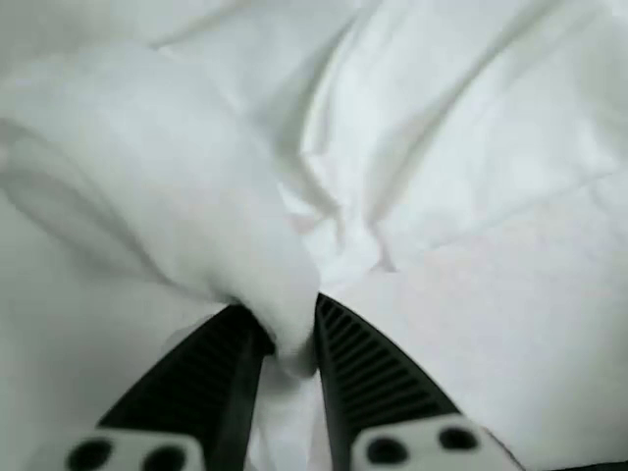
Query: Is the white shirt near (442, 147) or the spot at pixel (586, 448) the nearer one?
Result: The white shirt near (442, 147) is closest.
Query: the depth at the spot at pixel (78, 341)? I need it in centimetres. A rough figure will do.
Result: About 24 cm from the camera.
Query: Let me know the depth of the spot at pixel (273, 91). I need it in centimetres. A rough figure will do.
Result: 18 cm.
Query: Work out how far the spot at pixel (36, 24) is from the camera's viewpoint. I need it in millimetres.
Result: 171 mm.
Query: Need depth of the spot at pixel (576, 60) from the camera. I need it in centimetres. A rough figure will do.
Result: That's 18 cm.
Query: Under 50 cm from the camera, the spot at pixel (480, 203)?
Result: Yes.
